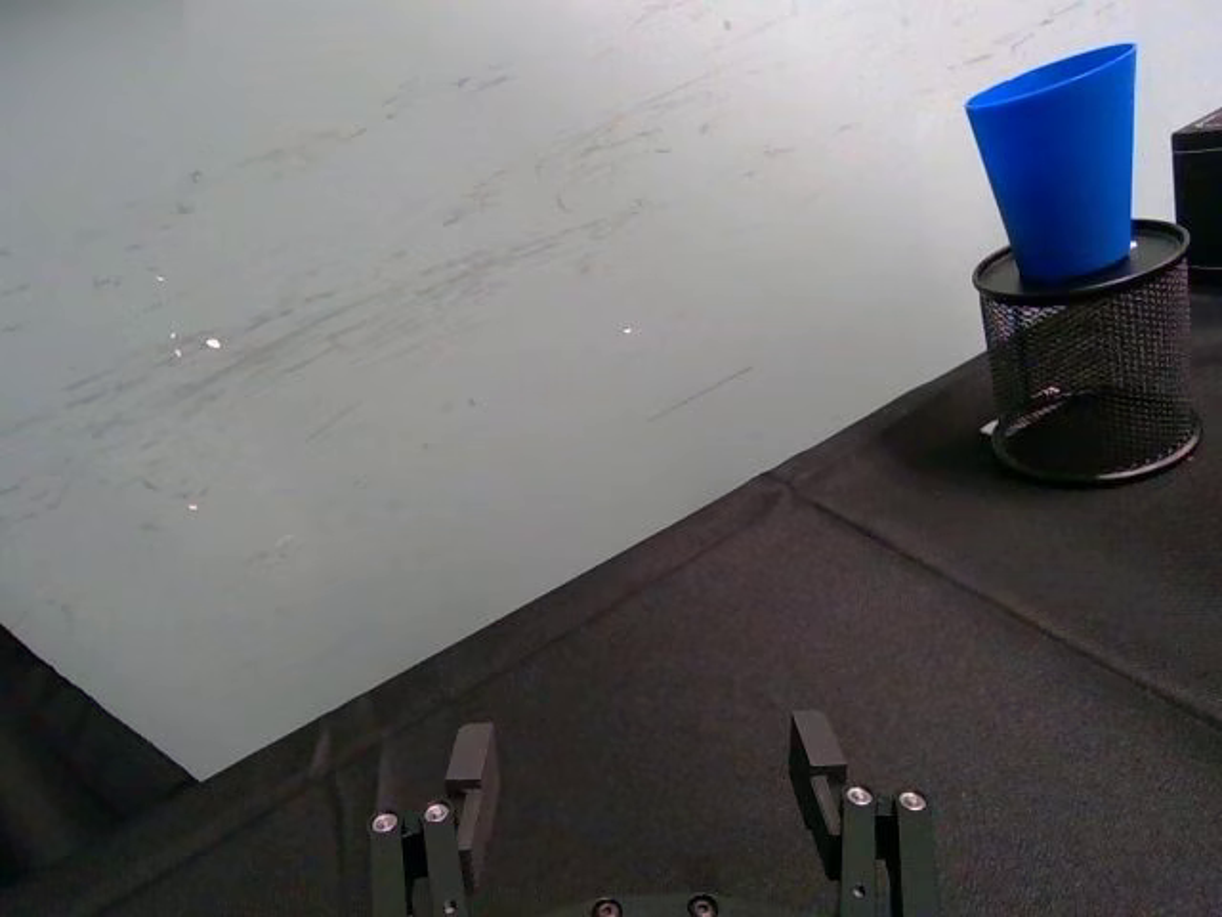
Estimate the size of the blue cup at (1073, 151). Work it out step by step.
Actual size ~ 9.3 cm
Opposite edges: (1047, 66), (1109, 265)
Apparent size = sqrt((1109 - 1047)**2 + (265 - 66)**2) = 208 px
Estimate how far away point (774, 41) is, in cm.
65.4
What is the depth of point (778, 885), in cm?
23.9
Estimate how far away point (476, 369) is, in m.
0.664
